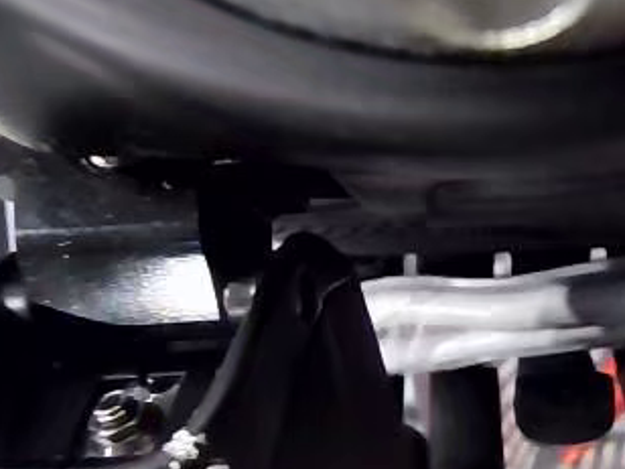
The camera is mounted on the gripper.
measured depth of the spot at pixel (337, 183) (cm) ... 7
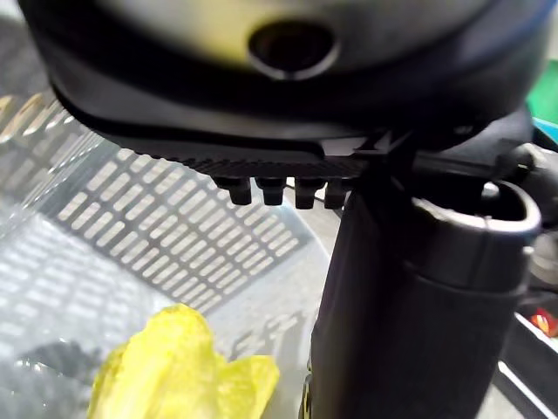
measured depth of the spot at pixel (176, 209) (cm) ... 26
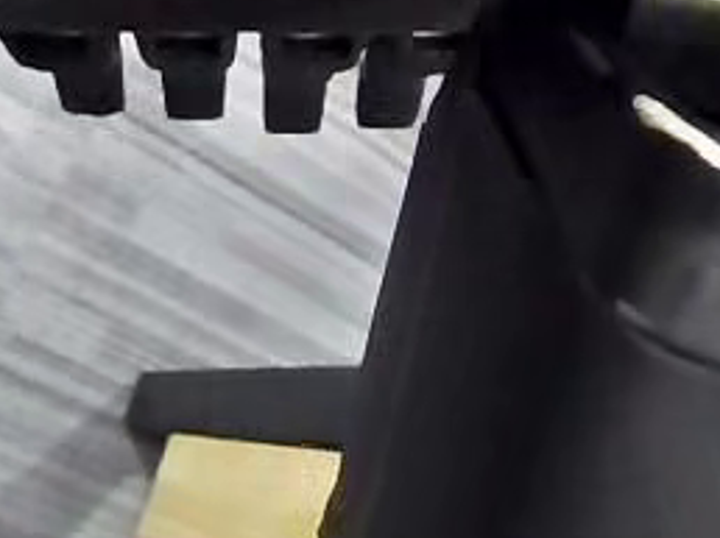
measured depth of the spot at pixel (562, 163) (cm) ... 5
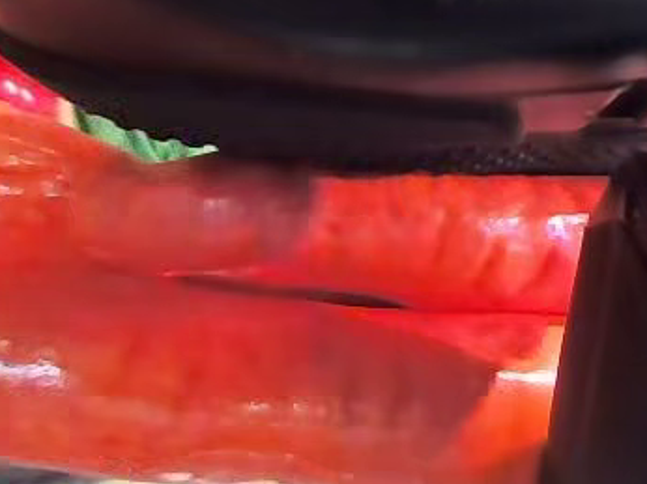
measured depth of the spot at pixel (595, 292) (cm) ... 6
